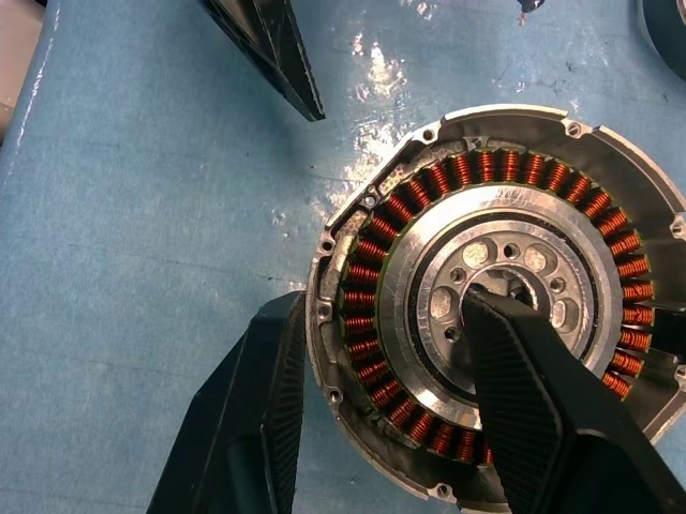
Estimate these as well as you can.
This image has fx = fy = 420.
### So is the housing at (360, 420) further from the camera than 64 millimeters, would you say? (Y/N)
Y

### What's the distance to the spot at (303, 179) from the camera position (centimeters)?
It's 13.8 centimeters away.

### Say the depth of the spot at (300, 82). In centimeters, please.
About 10.1 centimeters.

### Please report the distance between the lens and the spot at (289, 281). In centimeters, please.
13.3 centimeters from the camera.

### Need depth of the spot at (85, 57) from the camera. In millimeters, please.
141 millimeters or so.

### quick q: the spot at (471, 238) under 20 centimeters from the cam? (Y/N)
Y

